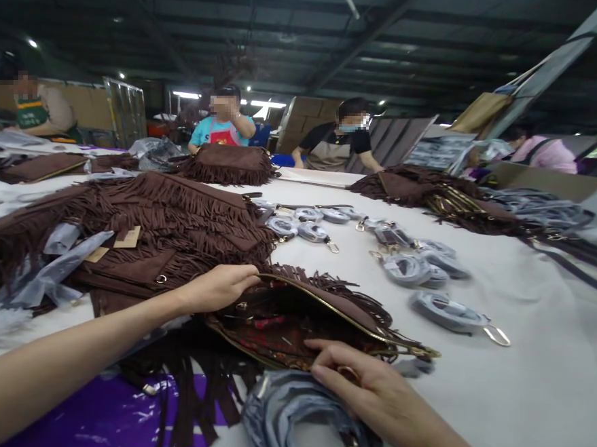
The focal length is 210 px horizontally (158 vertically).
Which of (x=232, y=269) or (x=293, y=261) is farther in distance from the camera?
(x=293, y=261)

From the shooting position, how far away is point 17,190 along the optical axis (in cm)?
41.2

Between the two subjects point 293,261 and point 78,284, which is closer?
point 78,284

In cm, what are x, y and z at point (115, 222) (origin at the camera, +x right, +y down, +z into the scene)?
(-34.4, -0.5, 32.7)

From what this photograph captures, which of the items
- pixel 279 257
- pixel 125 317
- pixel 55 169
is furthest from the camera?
pixel 55 169

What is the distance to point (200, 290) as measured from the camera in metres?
0.229

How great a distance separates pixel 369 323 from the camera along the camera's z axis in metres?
0.314

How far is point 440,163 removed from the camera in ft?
9.457

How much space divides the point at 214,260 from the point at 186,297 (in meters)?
0.182

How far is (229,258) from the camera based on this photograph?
0.413 m

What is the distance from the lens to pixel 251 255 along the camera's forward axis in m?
0.466

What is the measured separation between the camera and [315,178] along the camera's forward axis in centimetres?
139.1

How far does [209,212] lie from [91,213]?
0.807ft

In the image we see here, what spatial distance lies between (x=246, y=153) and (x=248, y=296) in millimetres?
906

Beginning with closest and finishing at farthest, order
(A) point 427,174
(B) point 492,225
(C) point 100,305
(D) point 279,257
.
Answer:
(C) point 100,305 → (D) point 279,257 → (B) point 492,225 → (A) point 427,174

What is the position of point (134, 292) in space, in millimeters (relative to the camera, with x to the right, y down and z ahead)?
(-253, 148, 273)

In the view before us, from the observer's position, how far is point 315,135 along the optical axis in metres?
1.854

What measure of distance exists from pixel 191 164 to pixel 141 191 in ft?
2.022

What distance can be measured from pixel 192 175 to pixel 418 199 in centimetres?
107.7

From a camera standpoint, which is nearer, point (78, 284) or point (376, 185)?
point (78, 284)

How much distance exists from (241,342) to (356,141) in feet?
6.532

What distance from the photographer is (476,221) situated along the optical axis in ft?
3.670

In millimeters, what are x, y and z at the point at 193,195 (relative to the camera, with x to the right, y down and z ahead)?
(-251, -95, 477)
